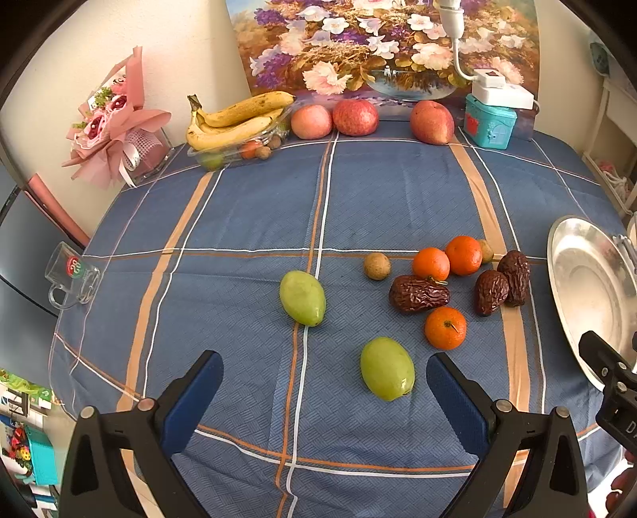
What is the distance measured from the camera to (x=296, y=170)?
1.084 ft

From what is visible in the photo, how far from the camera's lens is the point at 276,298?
0.237m

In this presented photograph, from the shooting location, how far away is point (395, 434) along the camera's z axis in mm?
159

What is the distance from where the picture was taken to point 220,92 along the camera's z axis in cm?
39.7

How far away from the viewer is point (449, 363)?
90 millimetres

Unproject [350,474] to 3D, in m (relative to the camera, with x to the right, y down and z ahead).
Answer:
(0.022, 0.153, 0.147)

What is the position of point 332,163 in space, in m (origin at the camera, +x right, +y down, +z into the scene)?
(0.015, -0.166, 0.321)

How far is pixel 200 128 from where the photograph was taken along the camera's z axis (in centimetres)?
35.3

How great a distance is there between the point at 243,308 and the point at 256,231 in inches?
3.96

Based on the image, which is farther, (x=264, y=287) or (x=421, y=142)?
(x=421, y=142)

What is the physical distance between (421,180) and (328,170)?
0.125 m

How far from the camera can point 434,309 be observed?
203 millimetres

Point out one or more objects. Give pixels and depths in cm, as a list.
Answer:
- wrinkled dates [419,293]: 18.7 cm

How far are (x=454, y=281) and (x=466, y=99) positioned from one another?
33.4 centimetres

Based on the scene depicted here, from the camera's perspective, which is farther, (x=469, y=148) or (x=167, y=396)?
(x=469, y=148)

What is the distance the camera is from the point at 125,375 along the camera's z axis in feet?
0.724

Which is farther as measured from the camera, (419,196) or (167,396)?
(419,196)

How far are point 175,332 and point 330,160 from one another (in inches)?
12.01
